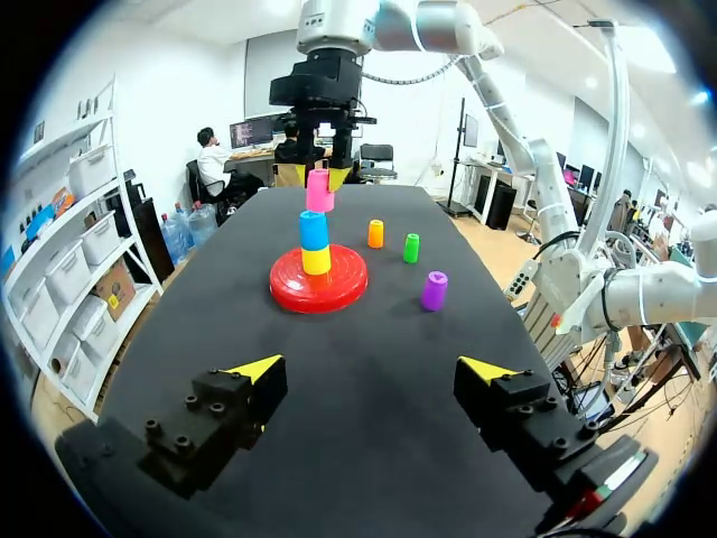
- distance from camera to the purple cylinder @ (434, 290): 0.34 m
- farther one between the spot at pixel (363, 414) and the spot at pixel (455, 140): the spot at pixel (455, 140)
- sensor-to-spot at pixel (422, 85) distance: 2.47 m
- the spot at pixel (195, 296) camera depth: 0.35 m
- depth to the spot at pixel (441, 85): 2.45 m
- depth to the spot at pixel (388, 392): 0.24 m
